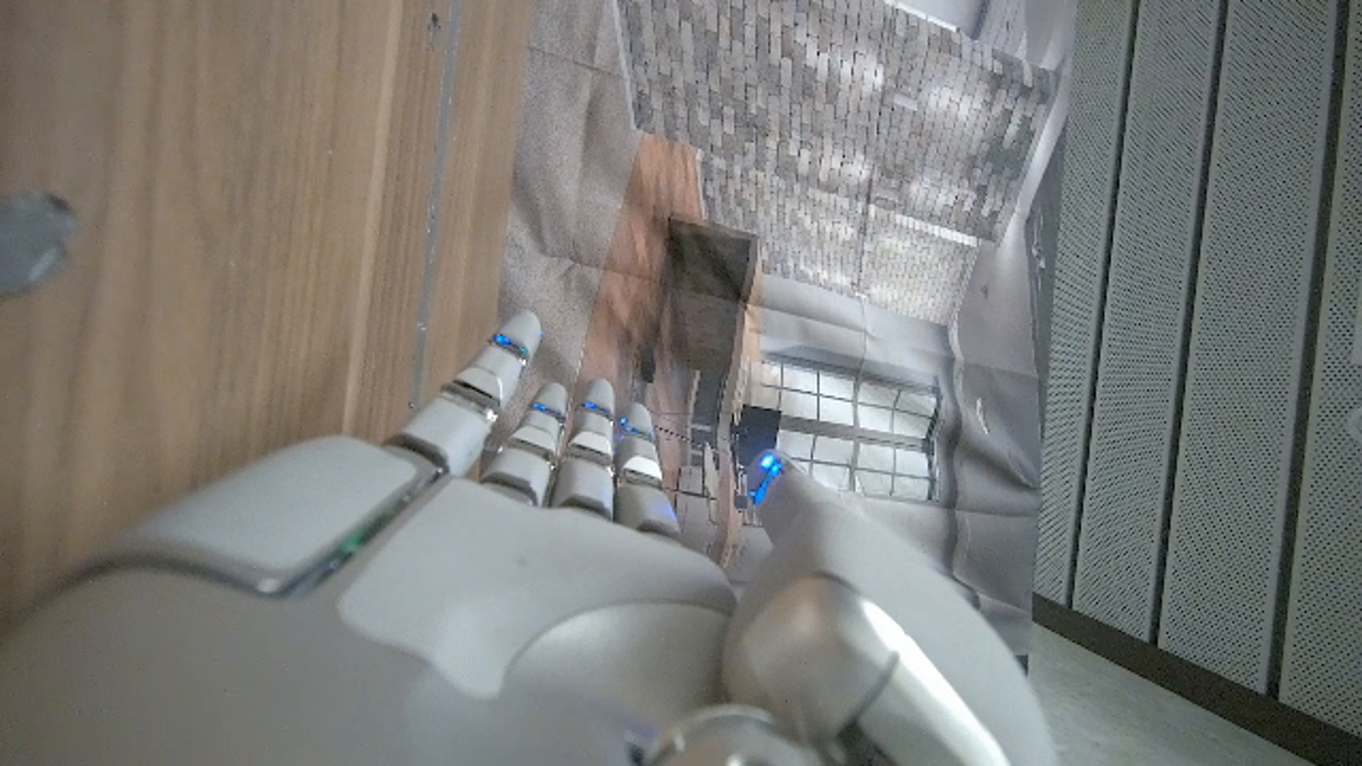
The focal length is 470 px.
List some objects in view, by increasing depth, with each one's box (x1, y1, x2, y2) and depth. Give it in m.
printed fabric backdrop: [500, 0, 1068, 655], 0.648 m
gray perforated panel: [1073, 0, 1219, 640], 1.185 m
gray perforated panel: [1034, 0, 1134, 602], 1.348 m

